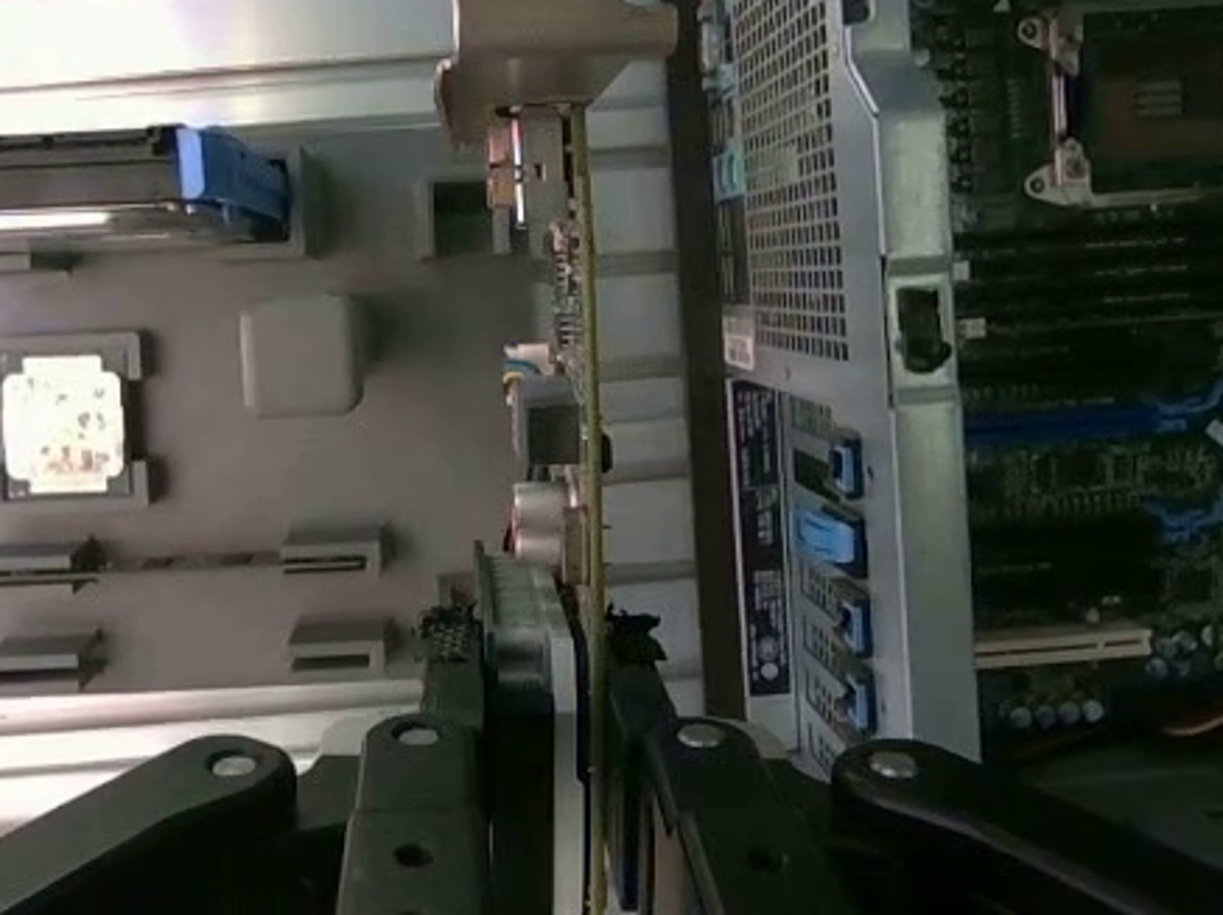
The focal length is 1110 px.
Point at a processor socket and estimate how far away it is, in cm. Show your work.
Pixel: (1160, 85)
Endpoints: (1149, 1), (1157, 202)
Span in the image = sqrt((1157 - 1149)^2 + (202 - 1)^2) = 201 px
Physical span ≈ 7.3 cm
Distance from the camera = focal length * physical span / span in the image = 1110 * 7.3 / 201 = 40.3 cm
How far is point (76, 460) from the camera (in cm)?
39.9
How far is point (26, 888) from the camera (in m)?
0.08
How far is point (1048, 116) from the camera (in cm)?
39.8
